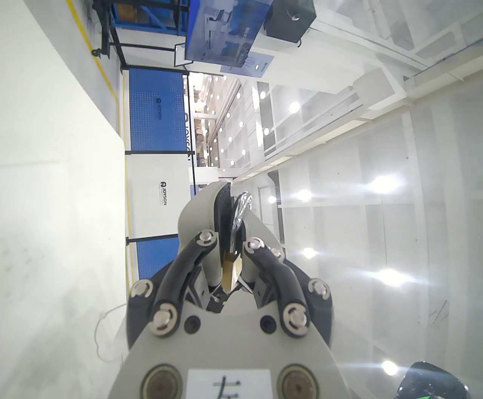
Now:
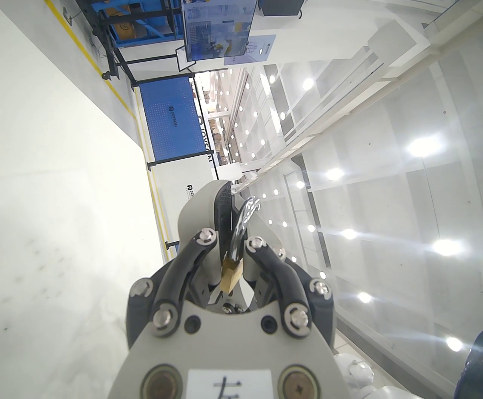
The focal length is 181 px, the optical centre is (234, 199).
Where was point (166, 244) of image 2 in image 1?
[127, 240]
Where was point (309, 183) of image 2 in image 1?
[280, 200]
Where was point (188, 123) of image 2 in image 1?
[174, 119]
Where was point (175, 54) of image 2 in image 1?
[173, 49]
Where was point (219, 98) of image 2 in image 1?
[208, 100]
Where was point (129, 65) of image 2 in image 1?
[122, 48]
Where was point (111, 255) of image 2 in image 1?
[79, 255]
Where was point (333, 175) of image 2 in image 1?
[302, 196]
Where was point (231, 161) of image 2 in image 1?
[209, 164]
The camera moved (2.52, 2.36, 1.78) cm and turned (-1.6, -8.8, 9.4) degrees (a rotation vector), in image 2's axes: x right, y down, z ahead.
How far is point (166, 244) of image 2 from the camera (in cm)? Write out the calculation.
Same point in image 1: (127, 240)
Lens distortion: small
Corrected for the turn = (127, 240) rotated by (1.6, 8.8, -9.4) degrees = (169, 245)
Shift in x = 169 − 166 = 3 px, too small to triangulate
Depth ≈ 298.4 cm
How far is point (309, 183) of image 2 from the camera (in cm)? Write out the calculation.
Same point in image 1: (280, 200)
Lens distortion: small
Corrected for the turn = (280, 200) rotated by (1.6, 8.8, -9.4) degrees = (310, 185)
Shift in y = 185 − 183 = 2 px, too small to triangulate
Depth ≈ 561.2 cm
